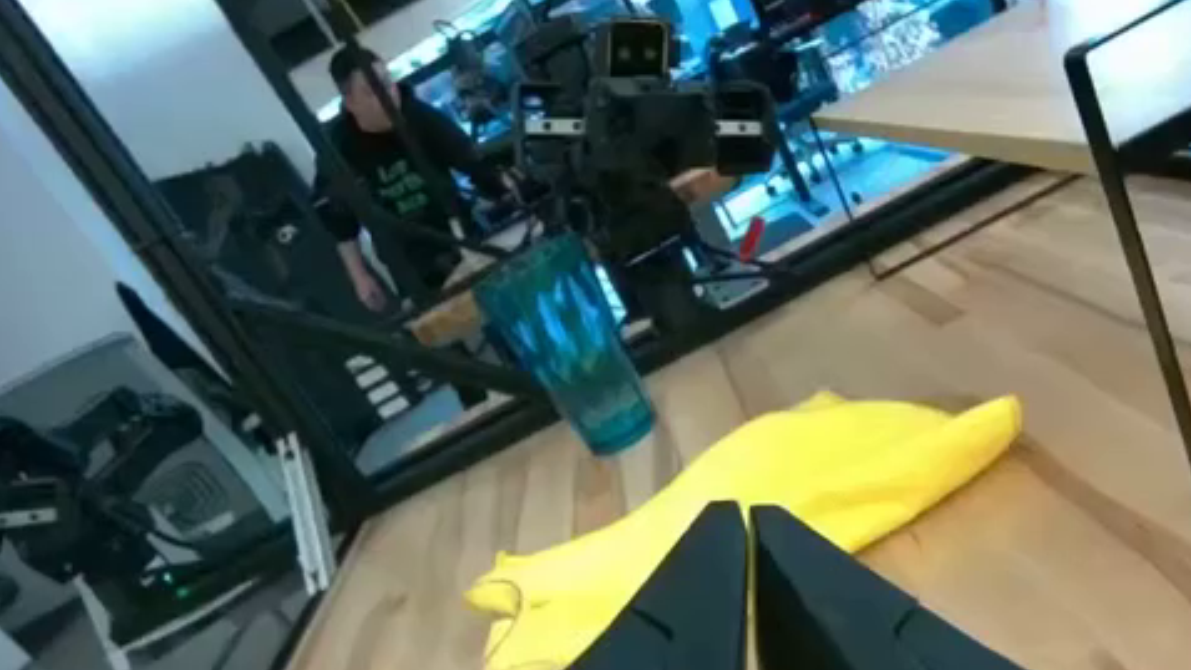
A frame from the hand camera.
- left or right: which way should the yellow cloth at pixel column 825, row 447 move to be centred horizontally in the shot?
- Left
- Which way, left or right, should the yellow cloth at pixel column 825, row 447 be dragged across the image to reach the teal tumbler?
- Left
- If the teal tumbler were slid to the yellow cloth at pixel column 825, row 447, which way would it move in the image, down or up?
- Down
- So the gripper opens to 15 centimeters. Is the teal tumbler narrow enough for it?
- Yes
